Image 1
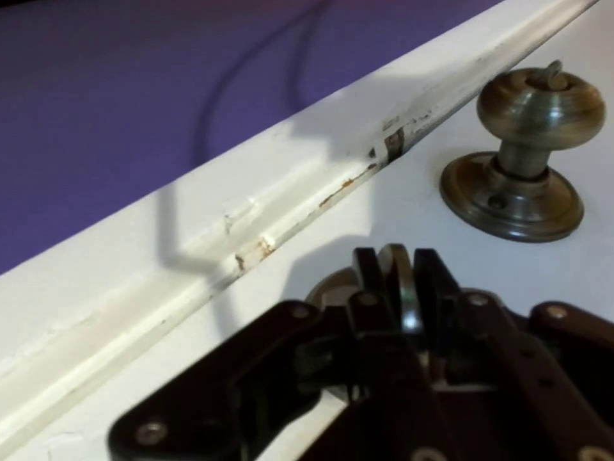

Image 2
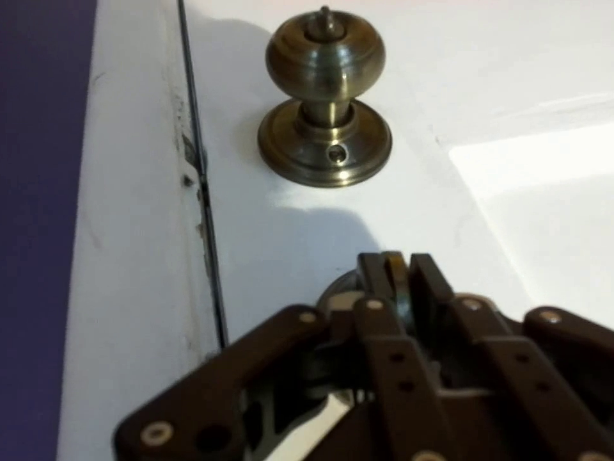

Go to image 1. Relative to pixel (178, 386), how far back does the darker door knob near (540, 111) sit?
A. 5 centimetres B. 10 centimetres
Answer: B
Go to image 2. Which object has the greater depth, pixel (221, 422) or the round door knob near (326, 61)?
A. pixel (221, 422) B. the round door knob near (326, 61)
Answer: B
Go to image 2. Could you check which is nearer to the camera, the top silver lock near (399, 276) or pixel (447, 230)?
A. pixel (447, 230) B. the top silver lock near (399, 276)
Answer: B
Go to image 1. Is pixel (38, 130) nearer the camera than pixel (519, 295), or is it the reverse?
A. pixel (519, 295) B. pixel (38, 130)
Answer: A
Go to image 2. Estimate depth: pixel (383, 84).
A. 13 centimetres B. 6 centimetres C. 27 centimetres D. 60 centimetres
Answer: C
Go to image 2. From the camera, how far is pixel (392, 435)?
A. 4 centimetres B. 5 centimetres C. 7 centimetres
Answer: C
